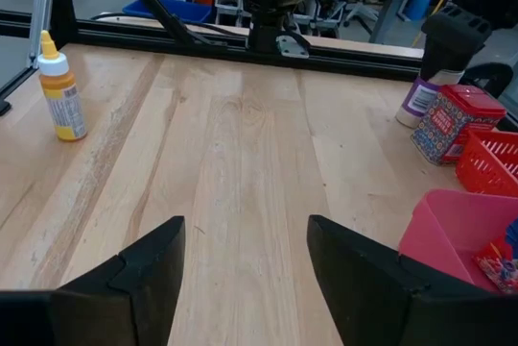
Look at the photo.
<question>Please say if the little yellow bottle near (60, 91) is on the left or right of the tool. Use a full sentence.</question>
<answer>In the photo, the little yellow bottle near (60, 91) is found to the left of the gripper.</answer>
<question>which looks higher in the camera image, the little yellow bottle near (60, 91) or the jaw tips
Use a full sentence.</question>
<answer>In the camera image, the little yellow bottle near (60, 91) appears higher than the jaw tips.</answer>
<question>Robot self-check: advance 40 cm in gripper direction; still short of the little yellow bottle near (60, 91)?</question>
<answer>No.</answer>
